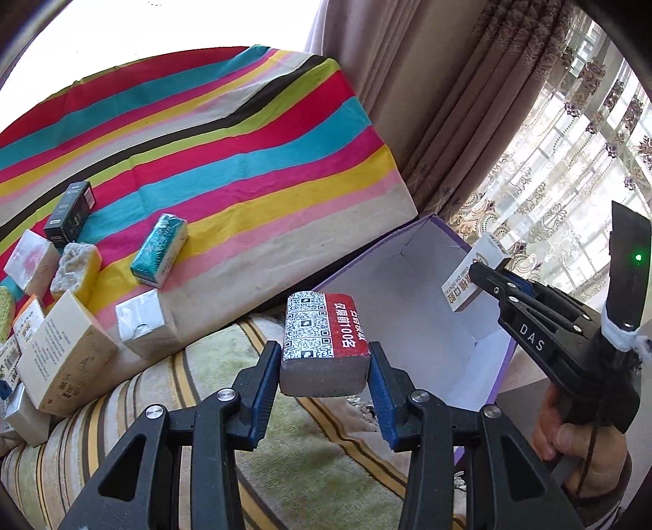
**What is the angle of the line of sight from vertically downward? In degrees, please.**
39°

